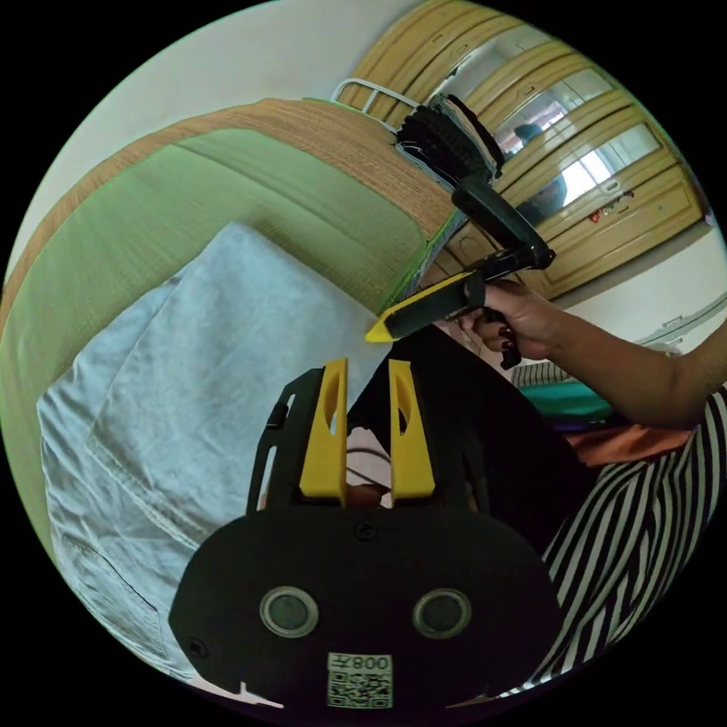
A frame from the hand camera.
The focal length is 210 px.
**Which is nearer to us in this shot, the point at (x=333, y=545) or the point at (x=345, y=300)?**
point at (x=333, y=545)

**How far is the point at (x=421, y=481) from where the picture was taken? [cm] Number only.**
6

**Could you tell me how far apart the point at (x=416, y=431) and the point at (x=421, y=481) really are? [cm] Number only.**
2

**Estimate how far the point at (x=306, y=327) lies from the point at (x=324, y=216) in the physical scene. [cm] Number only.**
30

